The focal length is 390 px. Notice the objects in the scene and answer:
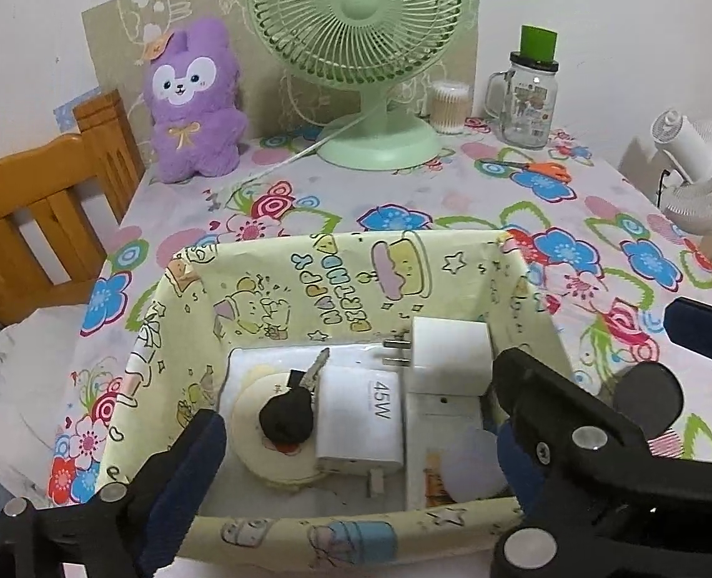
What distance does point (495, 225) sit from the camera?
369 millimetres

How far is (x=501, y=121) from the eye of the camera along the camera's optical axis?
19.99 inches

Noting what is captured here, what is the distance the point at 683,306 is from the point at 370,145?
41.7 cm

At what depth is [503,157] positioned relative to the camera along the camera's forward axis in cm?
48.1

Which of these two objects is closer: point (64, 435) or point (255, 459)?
point (255, 459)

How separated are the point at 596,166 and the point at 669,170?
12.78 inches

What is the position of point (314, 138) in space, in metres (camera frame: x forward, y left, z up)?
(0.529, 0.060, 0.219)

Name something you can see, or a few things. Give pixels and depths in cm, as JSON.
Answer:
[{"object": "white plug block", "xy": [448, 354], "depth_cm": 20.1}, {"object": "black key", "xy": [286, 413], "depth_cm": 20.4}, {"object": "yellow cartoon-paper box", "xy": [355, 280], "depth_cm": 21.9}]

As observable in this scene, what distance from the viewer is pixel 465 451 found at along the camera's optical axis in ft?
0.596

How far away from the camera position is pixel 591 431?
0.060 m

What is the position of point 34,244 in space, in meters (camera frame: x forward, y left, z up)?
(0.542, 0.617, 0.095)

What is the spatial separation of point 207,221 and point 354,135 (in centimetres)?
22.2

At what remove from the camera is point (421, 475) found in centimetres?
17.5

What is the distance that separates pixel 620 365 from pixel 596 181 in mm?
314

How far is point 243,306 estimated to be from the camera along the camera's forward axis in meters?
0.229

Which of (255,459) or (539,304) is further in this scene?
(255,459)

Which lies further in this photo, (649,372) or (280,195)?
(280,195)

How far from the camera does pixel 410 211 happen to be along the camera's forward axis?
1.273 feet
